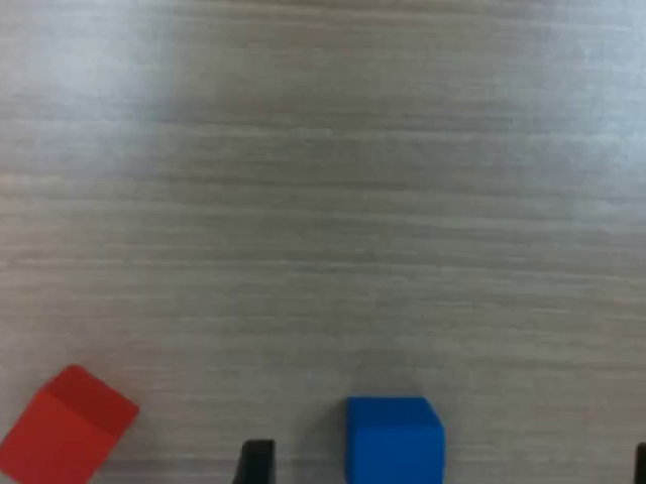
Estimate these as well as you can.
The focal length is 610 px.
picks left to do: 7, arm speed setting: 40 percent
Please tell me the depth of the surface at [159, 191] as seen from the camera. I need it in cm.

19.1 cm

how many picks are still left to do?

there are 7 picks left to do.

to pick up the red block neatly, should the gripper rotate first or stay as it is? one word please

rotate

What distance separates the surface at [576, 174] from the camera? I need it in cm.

19.7 cm

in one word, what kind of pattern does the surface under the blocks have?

woodgrain

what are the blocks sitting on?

a greyish-brown wooden-looking surface

